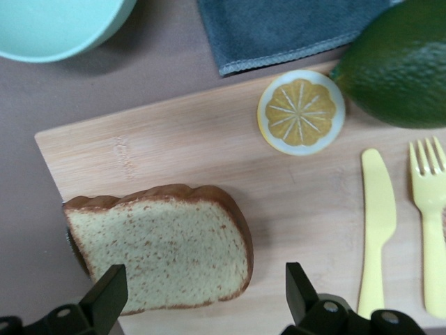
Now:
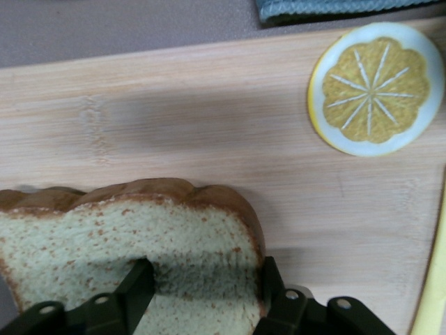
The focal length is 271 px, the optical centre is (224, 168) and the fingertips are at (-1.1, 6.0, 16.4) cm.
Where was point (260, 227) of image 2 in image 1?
[239, 211]
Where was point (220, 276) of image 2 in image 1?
[215, 245]
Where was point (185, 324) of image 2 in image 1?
[196, 282]
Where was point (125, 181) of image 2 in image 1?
[146, 189]
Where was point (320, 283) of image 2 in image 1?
[291, 247]
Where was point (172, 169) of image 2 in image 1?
[176, 178]
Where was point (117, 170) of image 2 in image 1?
[141, 182]
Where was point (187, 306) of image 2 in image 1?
[196, 269]
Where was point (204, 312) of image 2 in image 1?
[208, 271]
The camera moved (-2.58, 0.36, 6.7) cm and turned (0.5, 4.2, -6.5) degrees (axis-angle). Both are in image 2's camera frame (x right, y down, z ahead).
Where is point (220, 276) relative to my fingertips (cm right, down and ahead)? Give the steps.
Match in image 1: (215, 245)
Lens distortion: small
Without the rotation = (215, 245) rotated by (-0.5, -4.2, 6.5) degrees = (186, 245)
Parallax in x = 186 - 220 = -34 px
Pixels from centre = 186 - 224 = -38 px
Depth = (focal length · move right - pixels from centre · move ahead) / parallax = (271 · (-2.58) - (-38) · 6.7) / (-34) = (-699.18 - (-254.6)) / (-34) = -444.58 / (-34) = 13.1 cm
Right of the camera = (x - centre x) · depth / focal length = (220 - 224) · 13.1 / 271 = -0.2 cm
Down from the camera = (y - centre y) · depth / focal length = (276 - 168) · 13.1 / 271 = 5.2 cm
Offset = (right, down, depth) - fingertips = (-0.2, 5.2, 13.1) - (-1.1, 6.0, 16.4) = (0.9, -0.8, -3.3) cm
Would closing now pinch that exact spot? maybe
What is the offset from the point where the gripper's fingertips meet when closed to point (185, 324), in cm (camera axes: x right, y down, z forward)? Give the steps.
Match in image 1: (196, 282)
Lens distortion: small
Without the rotation = (196, 282) rotated by (-0.5, -4.2, 6.5) degrees = (162, 281)
Parallax in y = 281 - 324 = -43 px
Pixels from centre = 281 - 168 = 113 px
Depth = (focal length · move down - pixels from centre · move ahead) / parallax = (271 · 0.36 - 113 · 6.7) / (-43) = (97.56 - 757.1) / (-43) = -659.54 / (-43) = 15.3 cm
Right of the camera = (x - centre x) · depth / focal length = (185 - 224) · 15.3 / 271 = -2.2 cm
Down from the camera = (y - centre y) · depth / focal length = (324 - 168) · 15.3 / 271 = 8.8 cm
Offset = (right, down, depth) - fingertips = (-2.2, 8.8, 15.3) - (-1.1, 6.0, 16.4) = (-1.1, 2.8, -1.1) cm
Would closing now pinch that exact spot? no
